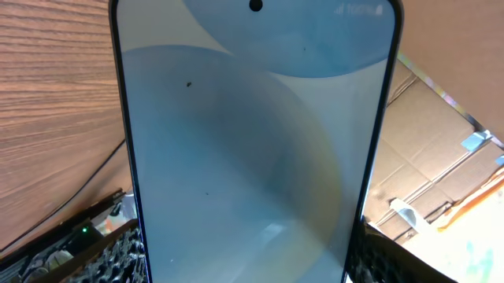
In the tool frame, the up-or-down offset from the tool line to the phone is four centimetres up.
